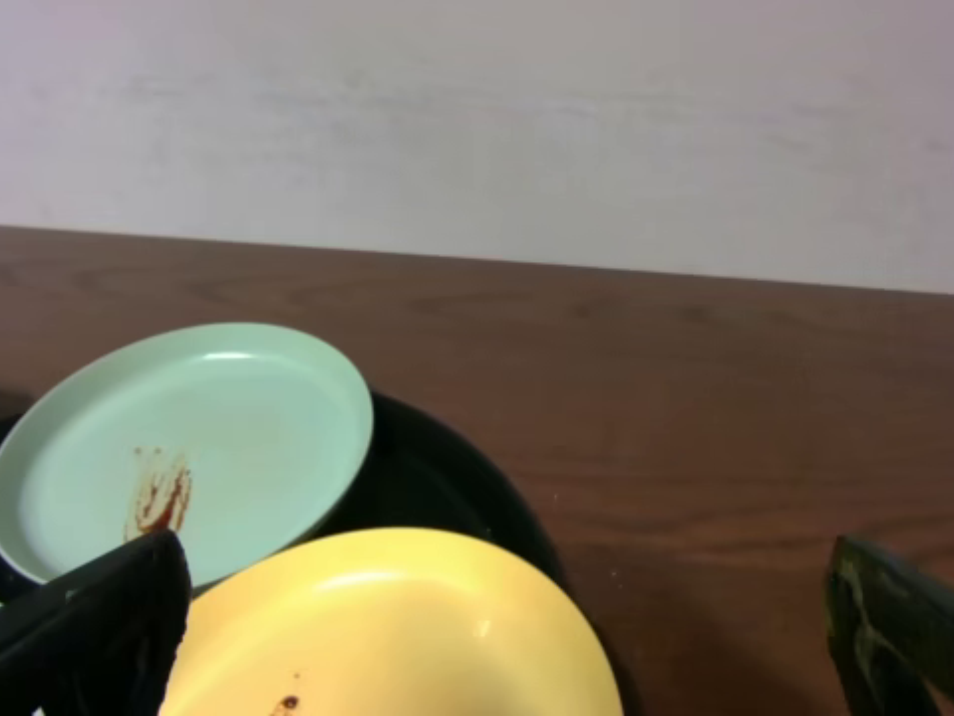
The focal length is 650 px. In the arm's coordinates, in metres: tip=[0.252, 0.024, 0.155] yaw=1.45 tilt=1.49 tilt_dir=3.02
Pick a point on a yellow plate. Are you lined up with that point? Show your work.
Yellow plate: at (394, 623)
Spot straight below the gripper: below the image
Offset right in the image ~ -0.044 m
Offset up in the image ~ 0.105 m
Image right, in the arm's axes = (cos(yaw), sin(yaw)) = (cos(1.45), sin(1.45)) = (0.121, 0.993)
Image up, in the arm's axes = (-sin(yaw), cos(yaw)) = (-0.993, 0.121)
Move = offset right * image right + offset up * image up = -0.044 * (0.121, 0.993) + 0.105 * (-0.993, 0.121) = (-0.110, -0.031) m
New position = tip + move = (0.252, 0.024) + (-0.110, -0.031) = (0.142, -0.007) m
Length of the move = sqrt((-0.110)**2 + (-0.031)**2) = 0.114 m
Lined up (within 0.02 m)? 0.114 >= 0.02, so no
